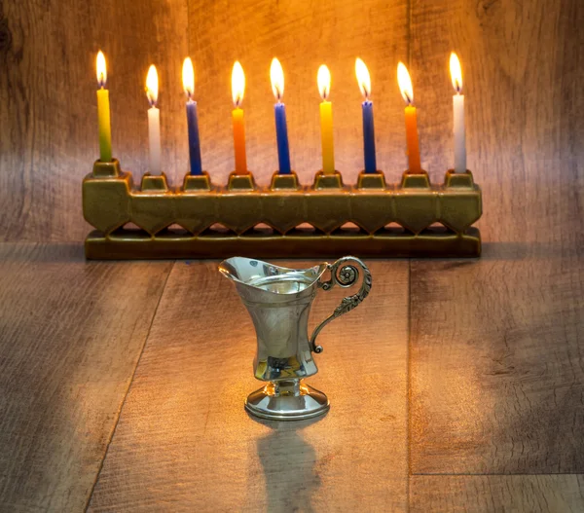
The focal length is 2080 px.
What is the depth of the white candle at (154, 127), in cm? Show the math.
Endpoints: (150, 64), (155, 175)
True span ≈ 7.2 cm
Span in the image = √((155 - 150)² + (175 - 64)²) = 111 px
Distance from the camera = focal length · true span / span in the image = 2080 · 7.2 / 111 = 134.9 cm
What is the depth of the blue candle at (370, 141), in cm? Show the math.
Endpoints: (367, 100), (370, 173)
True span ≈ 4.7 cm
Span in the image = √((370 - 367)² + (173 - 100)²) = 73 px
Distance from the camera = focal length · true span / span in the image = 2080 · 4.7 / 73 = 133.9 cm
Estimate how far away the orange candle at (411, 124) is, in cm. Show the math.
Endpoints: (402, 62), (416, 173)
True span ≈ 7.2 cm
Span in the image = √((416 - 402)² + (173 - 62)²) = 112 px
Distance from the camera = focal length · true span / span in the image = 2080 · 7.2 / 112 = 133.7 cm
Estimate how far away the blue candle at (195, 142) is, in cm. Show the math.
Endpoints: (191, 100), (196, 175)
True span ≈ 4.9 cm
Span in the image = √((196 - 191)² + (175 - 100)²) = 75 px
Distance from the camera = focal length · true span / span in the image = 2080 · 4.9 / 75 = 135.9 cm
